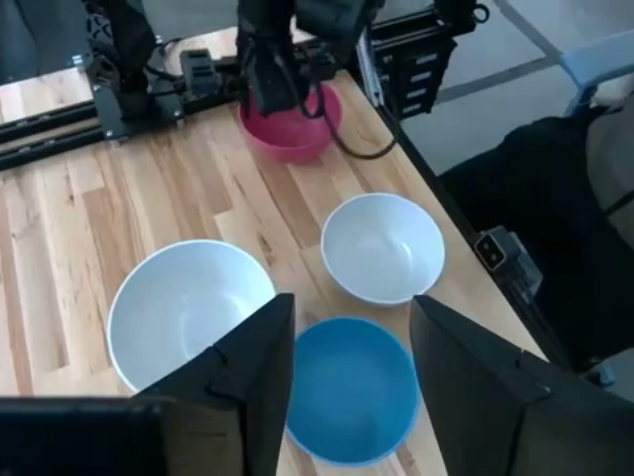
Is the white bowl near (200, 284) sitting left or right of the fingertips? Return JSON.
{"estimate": "left"}

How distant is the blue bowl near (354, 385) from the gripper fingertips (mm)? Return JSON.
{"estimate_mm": 421}

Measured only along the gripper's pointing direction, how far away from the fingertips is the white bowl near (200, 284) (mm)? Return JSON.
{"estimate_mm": 291}

